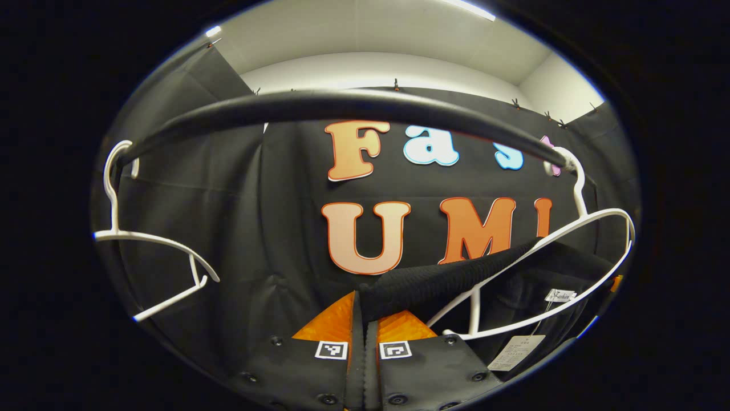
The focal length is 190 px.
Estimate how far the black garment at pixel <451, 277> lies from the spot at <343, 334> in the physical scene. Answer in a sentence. The direct distance between the spot at <343, 334> and the black garment at pixel <451, 277> works out to 86 mm.
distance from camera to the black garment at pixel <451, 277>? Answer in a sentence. From the viewpoint of this photo, the black garment at pixel <451, 277> is 114 mm away.
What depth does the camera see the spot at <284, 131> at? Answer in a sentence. The distance between the camera and the spot at <284, 131> comes out to 741 mm.
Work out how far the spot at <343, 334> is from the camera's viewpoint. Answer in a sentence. The estimated depth of the spot at <343, 334> from the camera is 76 mm.
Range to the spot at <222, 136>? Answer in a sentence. The spot at <222, 136> appears at a camera distance of 502 mm.
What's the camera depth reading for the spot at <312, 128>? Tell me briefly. The spot at <312, 128> is at a depth of 735 mm.
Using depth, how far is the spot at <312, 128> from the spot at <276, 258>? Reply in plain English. Straight-line distance, the spot at <312, 128> to the spot at <276, 258>: 649 mm.
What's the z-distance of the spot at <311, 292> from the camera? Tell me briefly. The spot at <311, 292> sits 659 mm from the camera.
